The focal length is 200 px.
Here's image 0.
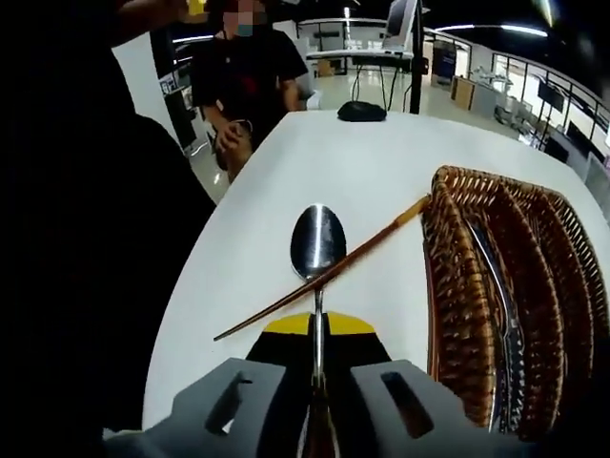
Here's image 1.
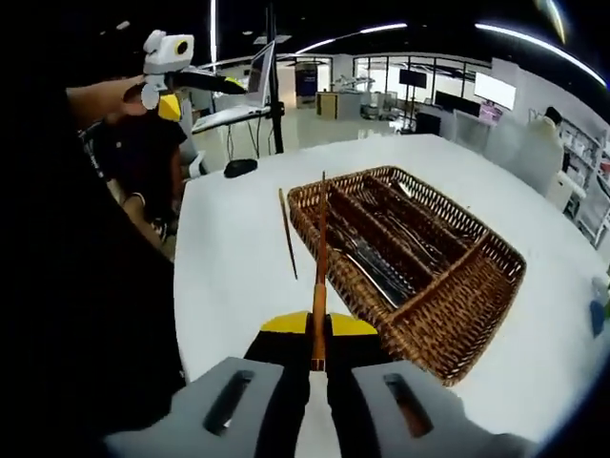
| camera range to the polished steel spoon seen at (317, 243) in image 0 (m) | 0.153 |
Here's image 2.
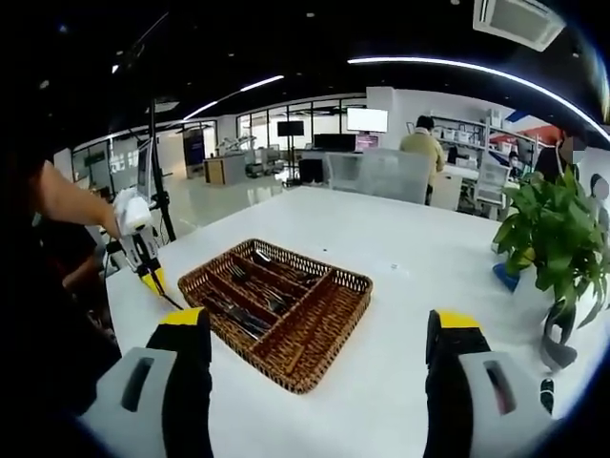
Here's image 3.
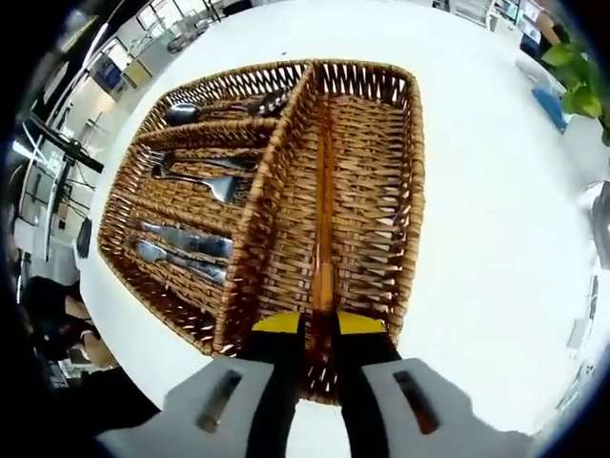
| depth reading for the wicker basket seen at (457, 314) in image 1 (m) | 0.191 |
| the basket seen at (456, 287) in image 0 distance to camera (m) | 0.097 |
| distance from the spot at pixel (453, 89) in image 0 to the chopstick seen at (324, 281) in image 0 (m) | 5.807 |
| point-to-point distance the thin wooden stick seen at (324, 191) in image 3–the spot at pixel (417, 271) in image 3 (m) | 0.096 |
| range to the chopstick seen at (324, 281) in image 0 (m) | 0.138 |
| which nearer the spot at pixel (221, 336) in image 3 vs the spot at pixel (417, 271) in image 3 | spot at pixel (221, 336) in image 3 |
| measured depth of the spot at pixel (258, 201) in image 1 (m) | 0.408 |
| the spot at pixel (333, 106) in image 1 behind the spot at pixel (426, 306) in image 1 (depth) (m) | 4.284 |
